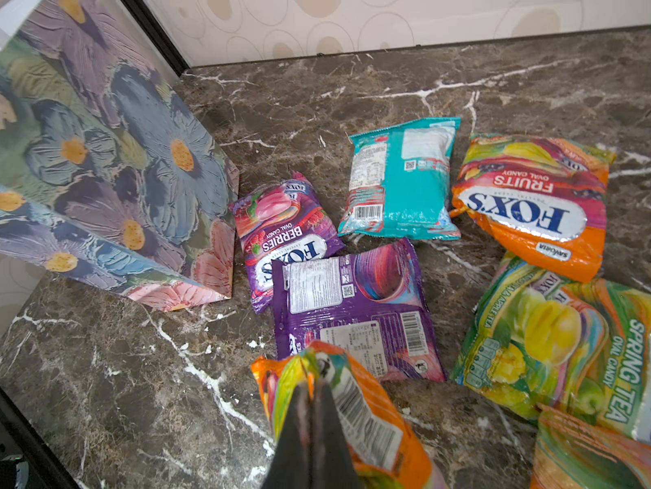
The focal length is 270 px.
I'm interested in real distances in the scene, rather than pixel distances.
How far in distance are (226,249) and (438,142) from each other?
0.965 ft

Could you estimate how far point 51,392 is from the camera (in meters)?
0.38

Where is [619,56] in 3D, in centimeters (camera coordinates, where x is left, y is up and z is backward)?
(-35.0, 21.0, -34.1)

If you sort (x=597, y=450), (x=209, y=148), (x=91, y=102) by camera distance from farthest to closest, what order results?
(x=209, y=148) → (x=91, y=102) → (x=597, y=450)

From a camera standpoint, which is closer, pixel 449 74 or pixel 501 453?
pixel 501 453

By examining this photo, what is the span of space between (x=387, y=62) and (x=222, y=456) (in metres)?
0.57

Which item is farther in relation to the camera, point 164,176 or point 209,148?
point 209,148

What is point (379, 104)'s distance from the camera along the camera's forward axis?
1.396 ft

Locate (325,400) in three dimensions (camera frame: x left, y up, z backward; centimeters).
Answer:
(0.0, -4.4, -8.2)

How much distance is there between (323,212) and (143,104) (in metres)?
0.22

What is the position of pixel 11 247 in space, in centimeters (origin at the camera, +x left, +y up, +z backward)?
(26.6, -0.2, -21.8)

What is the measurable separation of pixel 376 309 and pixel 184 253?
0.689 ft

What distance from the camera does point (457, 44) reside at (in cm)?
43.8

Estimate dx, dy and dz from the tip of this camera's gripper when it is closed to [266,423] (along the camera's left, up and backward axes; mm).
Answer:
(56, -126, -190)

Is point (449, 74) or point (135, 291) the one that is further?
point (449, 74)

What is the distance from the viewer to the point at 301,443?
2.67 inches

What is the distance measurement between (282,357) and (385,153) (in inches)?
9.77

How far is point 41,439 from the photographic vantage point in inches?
13.91

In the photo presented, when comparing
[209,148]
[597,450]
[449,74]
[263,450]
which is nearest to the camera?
[597,450]

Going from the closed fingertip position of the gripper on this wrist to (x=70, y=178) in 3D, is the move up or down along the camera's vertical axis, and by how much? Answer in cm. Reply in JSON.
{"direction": "up", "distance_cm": 9.6}

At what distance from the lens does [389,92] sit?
0.43 meters

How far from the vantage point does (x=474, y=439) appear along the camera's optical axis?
236 millimetres

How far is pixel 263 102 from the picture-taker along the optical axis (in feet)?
1.70

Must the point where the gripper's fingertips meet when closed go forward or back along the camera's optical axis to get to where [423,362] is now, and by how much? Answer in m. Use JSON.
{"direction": "forward", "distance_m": 0.155}

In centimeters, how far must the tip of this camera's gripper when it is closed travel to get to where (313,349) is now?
1.5

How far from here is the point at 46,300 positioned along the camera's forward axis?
0.47 metres
